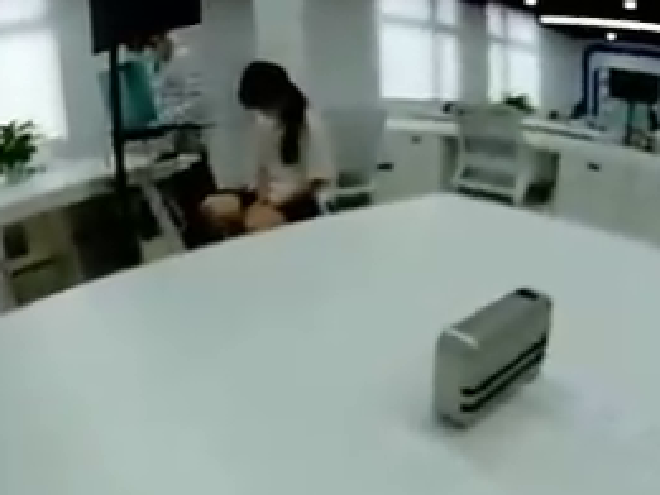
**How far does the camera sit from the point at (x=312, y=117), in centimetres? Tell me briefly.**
The camera sees the point at (x=312, y=117) at a depth of 210.7cm.

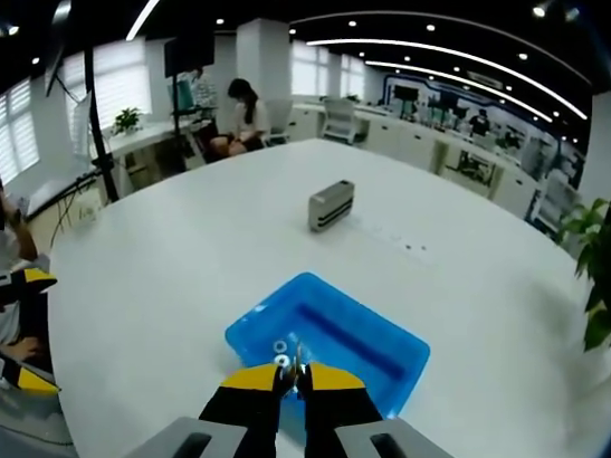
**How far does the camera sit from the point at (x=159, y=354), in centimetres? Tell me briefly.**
The camera sees the point at (x=159, y=354) at a depth of 20.5cm.

